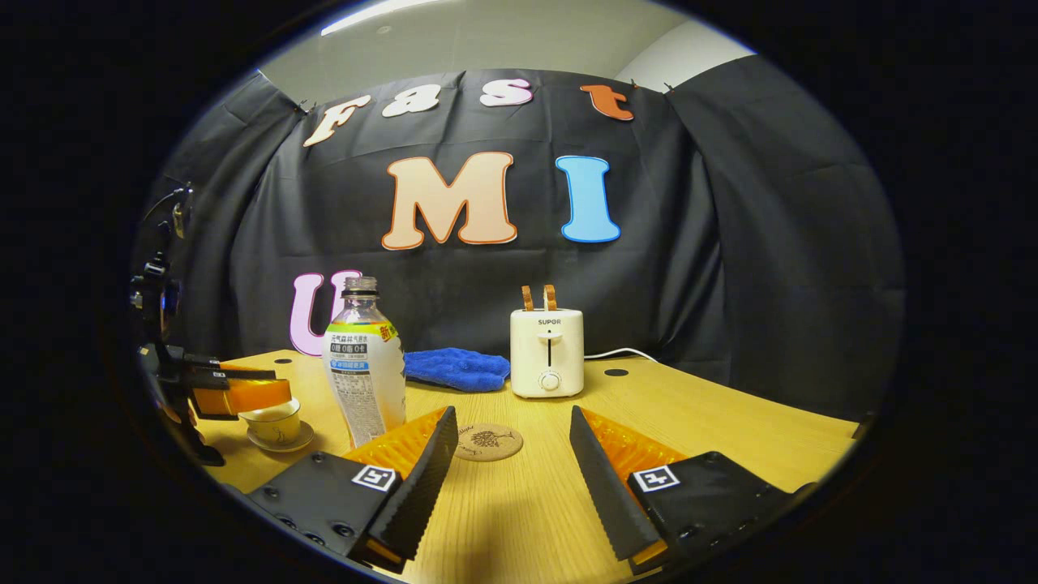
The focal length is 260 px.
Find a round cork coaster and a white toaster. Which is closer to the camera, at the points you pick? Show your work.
Round cork coaster: at (488, 440), depth ≈ 31.6 cm
White toaster: at (546, 329), depth ≈ 50.0 cm
Comparison: 31.6 < 50.0
Answer: round cork coaster
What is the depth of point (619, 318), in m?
0.793
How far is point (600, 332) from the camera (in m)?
0.796
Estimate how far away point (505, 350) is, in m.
0.816
